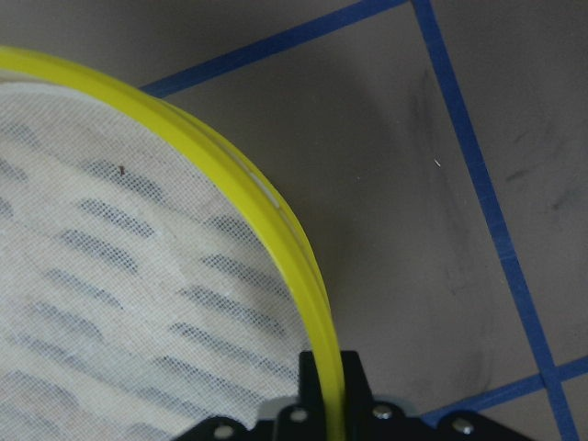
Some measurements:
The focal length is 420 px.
What is the distance between the camera and pixel <68, 118>? Approx. 13.6 cm
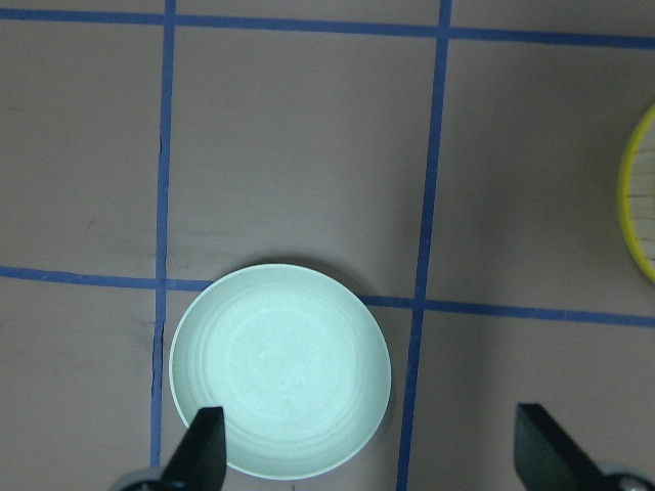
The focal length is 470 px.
What is the distance between the camera and pixel <4, 462>? Approx. 47.2 cm
